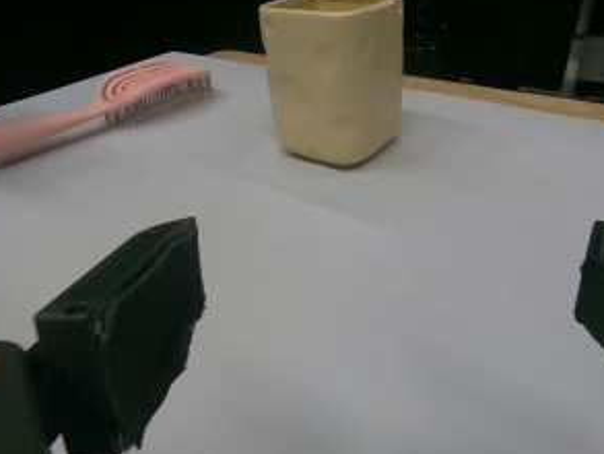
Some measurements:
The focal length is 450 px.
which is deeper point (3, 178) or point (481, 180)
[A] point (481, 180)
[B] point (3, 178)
[B] point (3, 178)
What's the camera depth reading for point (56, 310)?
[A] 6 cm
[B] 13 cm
[A] 6 cm
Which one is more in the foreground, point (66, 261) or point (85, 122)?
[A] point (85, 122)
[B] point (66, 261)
[B] point (66, 261)
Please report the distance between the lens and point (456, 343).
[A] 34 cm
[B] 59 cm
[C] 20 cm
[C] 20 cm
